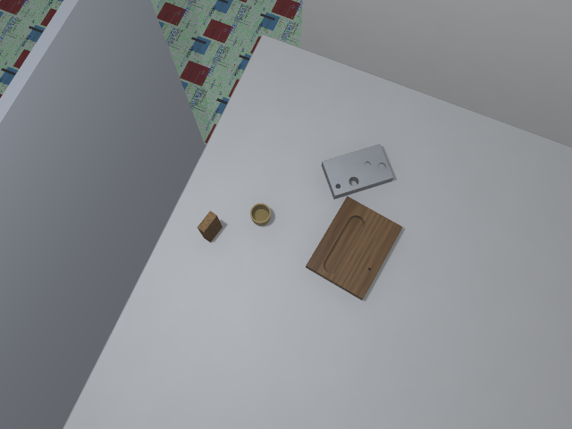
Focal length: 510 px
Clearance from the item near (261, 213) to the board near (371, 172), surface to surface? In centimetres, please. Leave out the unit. 10.1
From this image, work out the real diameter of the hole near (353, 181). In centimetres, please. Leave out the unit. 1.6
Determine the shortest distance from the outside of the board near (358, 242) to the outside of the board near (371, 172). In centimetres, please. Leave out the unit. 0.5
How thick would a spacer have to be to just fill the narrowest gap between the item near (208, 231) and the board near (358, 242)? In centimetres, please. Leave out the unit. 14.1
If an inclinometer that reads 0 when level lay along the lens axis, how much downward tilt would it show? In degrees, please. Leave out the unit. 74
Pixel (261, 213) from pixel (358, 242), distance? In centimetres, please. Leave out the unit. 15.4
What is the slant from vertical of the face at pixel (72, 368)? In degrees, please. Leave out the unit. 0
